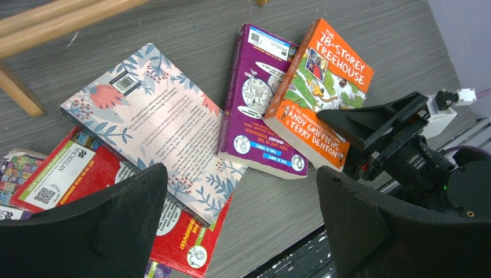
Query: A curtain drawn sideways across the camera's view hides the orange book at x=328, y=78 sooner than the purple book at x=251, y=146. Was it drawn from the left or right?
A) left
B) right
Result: B) right
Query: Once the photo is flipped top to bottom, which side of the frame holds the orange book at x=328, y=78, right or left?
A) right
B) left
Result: A) right
